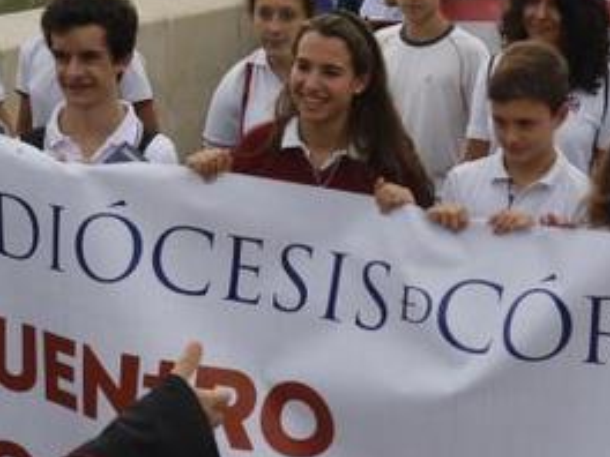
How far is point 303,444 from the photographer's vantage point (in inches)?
125

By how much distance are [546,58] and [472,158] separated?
3.47ft

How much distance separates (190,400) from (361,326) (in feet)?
3.20

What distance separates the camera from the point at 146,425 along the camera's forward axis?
6.98ft

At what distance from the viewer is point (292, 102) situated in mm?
3949

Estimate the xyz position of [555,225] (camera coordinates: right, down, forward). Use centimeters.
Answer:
(50, -1, 299)

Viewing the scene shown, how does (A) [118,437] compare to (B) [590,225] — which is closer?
(A) [118,437]

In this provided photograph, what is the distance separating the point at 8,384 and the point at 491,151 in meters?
1.88

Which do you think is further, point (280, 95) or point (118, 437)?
point (280, 95)

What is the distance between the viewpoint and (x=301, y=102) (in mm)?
3772

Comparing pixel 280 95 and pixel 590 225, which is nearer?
pixel 590 225

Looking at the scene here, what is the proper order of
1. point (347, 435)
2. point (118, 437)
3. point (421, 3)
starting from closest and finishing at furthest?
1. point (118, 437)
2. point (347, 435)
3. point (421, 3)

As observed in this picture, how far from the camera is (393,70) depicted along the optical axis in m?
5.16

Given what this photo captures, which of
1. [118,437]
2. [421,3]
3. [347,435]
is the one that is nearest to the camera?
[118,437]

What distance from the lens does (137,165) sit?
134 inches

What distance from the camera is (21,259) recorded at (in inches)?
138

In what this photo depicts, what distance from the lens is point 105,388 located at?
3.41 meters

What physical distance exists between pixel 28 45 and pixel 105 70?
5.18 ft

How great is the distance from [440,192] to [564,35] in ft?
2.85

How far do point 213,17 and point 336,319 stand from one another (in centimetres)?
505

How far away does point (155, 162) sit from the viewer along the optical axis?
3730 mm

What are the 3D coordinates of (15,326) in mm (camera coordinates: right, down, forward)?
(-654, 224, 3514)

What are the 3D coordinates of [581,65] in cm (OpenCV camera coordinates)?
(91, -54, 490)
